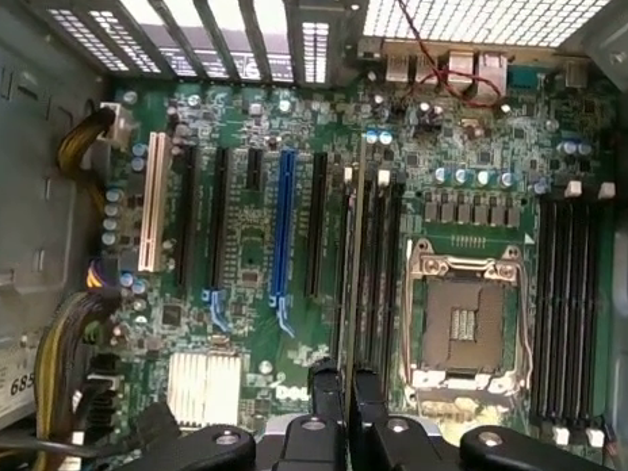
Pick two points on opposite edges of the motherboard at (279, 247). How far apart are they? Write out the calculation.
Real size ≈ 31.8 cm
Edges: (101, 239), (610, 263)
Apparent size = √((610 - 101)² + (263 - 239)²) = 510 px
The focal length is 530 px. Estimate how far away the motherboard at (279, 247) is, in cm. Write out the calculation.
Distance from the camera = focal length · real size / apparent size = 530 · 31.8 / 510 = 33.0 cm
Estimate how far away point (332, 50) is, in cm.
27.8
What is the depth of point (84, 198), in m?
0.326
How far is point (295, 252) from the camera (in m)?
0.336
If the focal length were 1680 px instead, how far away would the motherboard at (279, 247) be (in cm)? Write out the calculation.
Distance from the camera = focal length · real size / apparent size = 1680 · 31.8 / 510 = 104.8 cm
